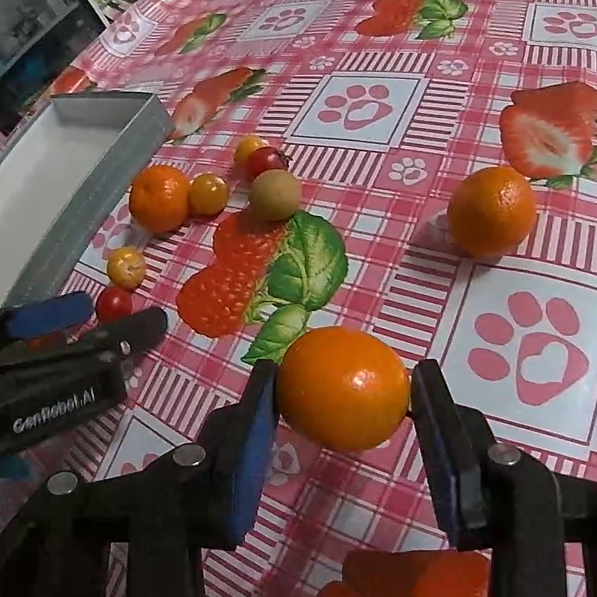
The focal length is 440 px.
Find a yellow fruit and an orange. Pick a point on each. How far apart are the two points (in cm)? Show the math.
Yellow fruit: pixel (274, 191), depth ~ 20.9 cm
Orange: pixel (341, 382), depth ~ 10.0 cm
Difference in the image plane ~ 7.2 cm
Depth difference = 20.9 - 10.0 = 10.9 cm
Total distance = sqrt(difference in the image plane**2 + depth difference**2) = sqrt(7.2**2 + 10.9**2) = 13.1 cm
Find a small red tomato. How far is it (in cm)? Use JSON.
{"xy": [113, 303], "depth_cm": 20.9}
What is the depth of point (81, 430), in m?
0.192
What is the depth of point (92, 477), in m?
0.176
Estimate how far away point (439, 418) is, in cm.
8.7
